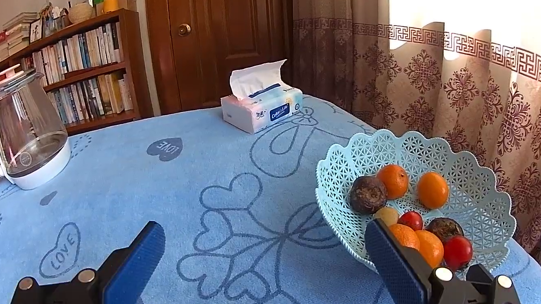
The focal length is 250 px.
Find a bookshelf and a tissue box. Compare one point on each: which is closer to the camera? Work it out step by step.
Bookshelf: pixel (130, 66), depth ≈ 102.8 cm
Tissue box: pixel (275, 103), depth ≈ 42.5 cm
Comparison: 42.5 < 102.8
Closer: tissue box
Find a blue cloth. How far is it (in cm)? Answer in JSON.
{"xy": [254, 294], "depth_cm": 17.7}
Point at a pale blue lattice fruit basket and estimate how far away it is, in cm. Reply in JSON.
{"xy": [471, 200], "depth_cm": 20.7}
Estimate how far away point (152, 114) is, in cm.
134.9
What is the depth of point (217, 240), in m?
0.23
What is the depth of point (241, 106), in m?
0.41
